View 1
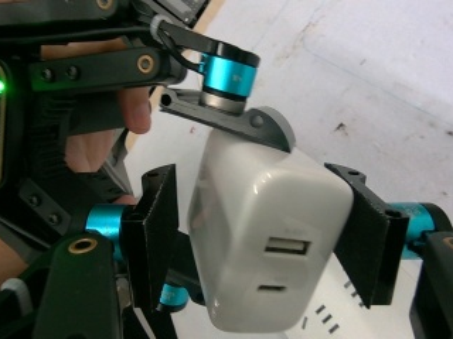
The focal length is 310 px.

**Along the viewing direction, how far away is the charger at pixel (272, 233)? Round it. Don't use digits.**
Six centimetres.

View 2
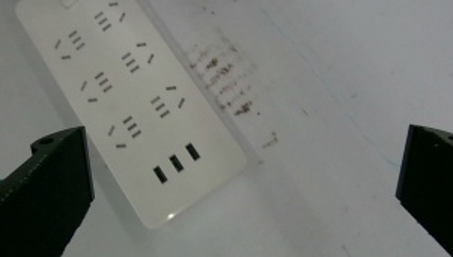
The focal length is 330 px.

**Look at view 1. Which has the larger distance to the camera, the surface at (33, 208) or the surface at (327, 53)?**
The surface at (327, 53).

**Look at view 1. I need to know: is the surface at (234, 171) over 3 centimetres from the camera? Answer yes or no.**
Yes.

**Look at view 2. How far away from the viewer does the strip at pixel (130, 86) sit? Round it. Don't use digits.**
Twenty-four centimetres.

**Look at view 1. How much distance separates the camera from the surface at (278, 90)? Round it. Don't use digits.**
Thirty-two centimetres.

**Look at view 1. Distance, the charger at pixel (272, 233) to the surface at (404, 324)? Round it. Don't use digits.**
Fifteen centimetres.

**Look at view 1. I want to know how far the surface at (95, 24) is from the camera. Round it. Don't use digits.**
Eight centimetres.

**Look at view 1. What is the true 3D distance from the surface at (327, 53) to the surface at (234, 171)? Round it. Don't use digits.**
Twenty-six centimetres.

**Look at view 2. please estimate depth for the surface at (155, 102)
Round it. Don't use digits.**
Twenty-four centimetres.

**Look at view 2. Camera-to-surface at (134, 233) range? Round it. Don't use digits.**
Twenty-five centimetres.

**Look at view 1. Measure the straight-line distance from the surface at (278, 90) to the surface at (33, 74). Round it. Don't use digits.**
Twenty-six centimetres.

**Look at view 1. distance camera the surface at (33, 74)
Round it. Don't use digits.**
Eight centimetres.

